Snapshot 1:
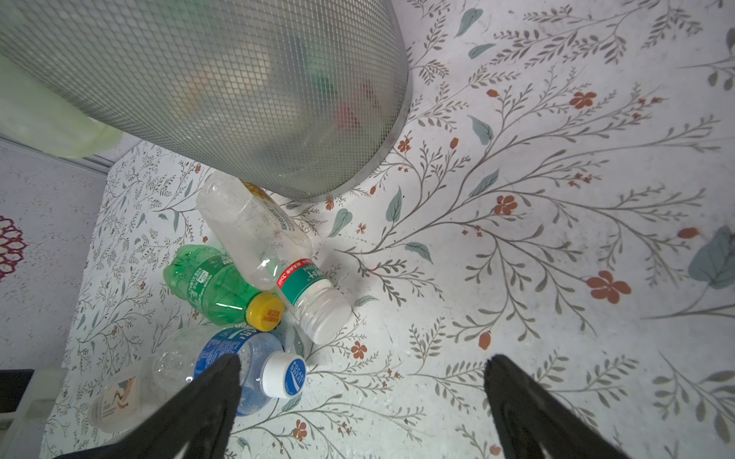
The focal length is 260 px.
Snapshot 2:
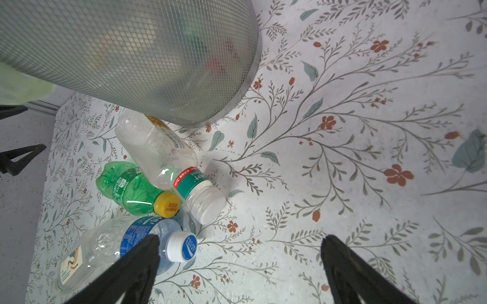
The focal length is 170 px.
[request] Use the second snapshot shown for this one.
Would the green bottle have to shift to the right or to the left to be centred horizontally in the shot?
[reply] right
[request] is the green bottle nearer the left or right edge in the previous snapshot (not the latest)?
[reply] left
